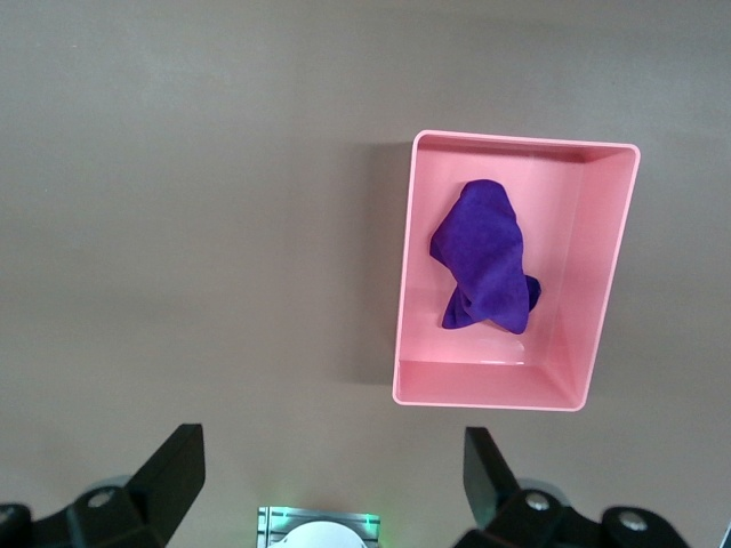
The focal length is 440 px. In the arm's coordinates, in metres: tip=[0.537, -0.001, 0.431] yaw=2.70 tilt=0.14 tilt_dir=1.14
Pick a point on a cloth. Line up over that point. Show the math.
Cloth: at (487, 252)
Spot straight below the gripper: (355, 239)
Error right in the picture: about 0.164 m
Error up in the picture: about -0.014 m
Picture right, in the arm's axes = (cos(yaw), sin(yaw)) = (cos(2.70), sin(2.70)) = (-0.904, 0.427)
Picture up, in the arm's axes = (-sin(yaw), cos(yaw)) = (-0.427, -0.904)
Move = error right * picture right + error up * picture up = 0.164 * (-0.904, 0.427) + (-0.014) * (-0.427, -0.904) = (-0.142, 0.083) m
Goal = tip + move = (0.537, -0.001) + (-0.142, 0.083) = (0.395, 0.082) m
Length of the move = sqrt((-0.142)^2 + 0.083^2) = 0.164 m
Lined up before the move (within 0.02 m)? 0.164 >= 0.02, so no
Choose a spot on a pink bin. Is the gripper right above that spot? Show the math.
Pink bin: at (503, 394)
Spot straight below the gripper: (355, 239)
Error right in the picture: about 0.185 m
Error up in the picture: about -0.192 m
Picture right, in the arm's axes = (cos(yaw), sin(yaw)) = (cos(2.70), sin(2.70)) = (-0.904, 0.427)
Picture up, in the arm's axes = (-sin(yaw), cos(yaw)) = (-0.427, -0.904)
Move = error right * picture right + error up * picture up = 0.185 * (-0.904, 0.427) + (-0.192) * (-0.427, -0.904) = (-0.085, 0.253) m
Goal = tip + move = (0.537, -0.001) + (-0.085, 0.253) = (0.452, 0.252) m
Length of the move = sqrt((-0.085)^2 + 0.253^2) = 0.267 m
Lined up (within 0.02 m)? 0.267 >= 0.02, so no
